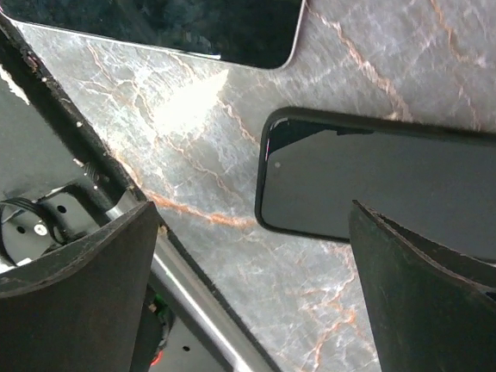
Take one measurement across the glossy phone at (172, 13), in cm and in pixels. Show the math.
Actual size ≈ 14.3 cm
Endpoints: (4, 13), (300, 13)
Size in pixels = 300 - 4 = 296 px
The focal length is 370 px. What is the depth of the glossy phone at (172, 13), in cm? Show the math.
Distance = focal length · actual size / size in pixels = 370 · 14.3 / 296 = 17.9 cm
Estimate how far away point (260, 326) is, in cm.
27.5
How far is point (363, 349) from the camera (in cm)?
27.2
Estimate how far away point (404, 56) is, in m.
0.17
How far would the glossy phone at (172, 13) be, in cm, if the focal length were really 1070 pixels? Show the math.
Distance = focal length · actual size / size in pixels = 1070 · 14.3 / 296 = 51.7 cm
